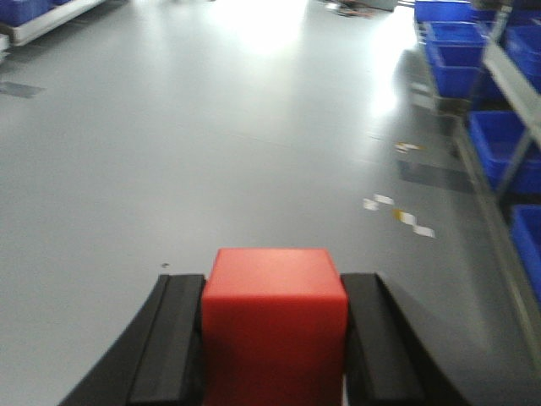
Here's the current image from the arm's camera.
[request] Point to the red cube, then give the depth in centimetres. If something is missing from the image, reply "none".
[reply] [275, 330], 11 cm
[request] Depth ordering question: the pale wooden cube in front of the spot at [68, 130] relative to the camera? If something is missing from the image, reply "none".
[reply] none
